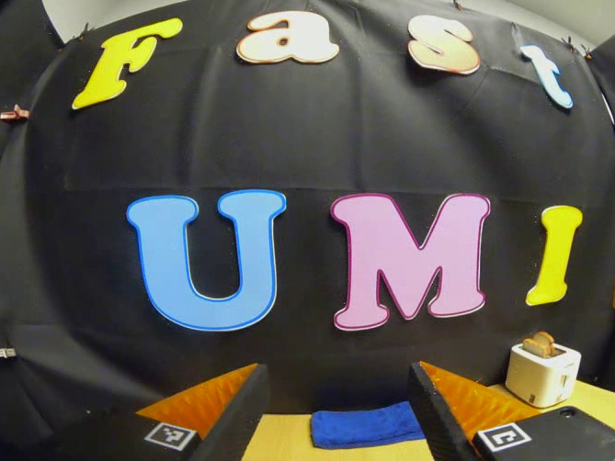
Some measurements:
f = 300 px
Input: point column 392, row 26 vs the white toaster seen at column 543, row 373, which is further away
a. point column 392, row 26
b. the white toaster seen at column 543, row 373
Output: a
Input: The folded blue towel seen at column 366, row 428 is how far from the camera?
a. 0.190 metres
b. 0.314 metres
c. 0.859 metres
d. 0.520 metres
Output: d
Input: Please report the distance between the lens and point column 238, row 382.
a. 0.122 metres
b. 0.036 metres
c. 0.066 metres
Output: a
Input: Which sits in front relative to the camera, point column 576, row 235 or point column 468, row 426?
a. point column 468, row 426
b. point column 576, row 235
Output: a
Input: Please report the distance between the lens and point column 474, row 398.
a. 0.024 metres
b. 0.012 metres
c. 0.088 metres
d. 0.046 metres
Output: c
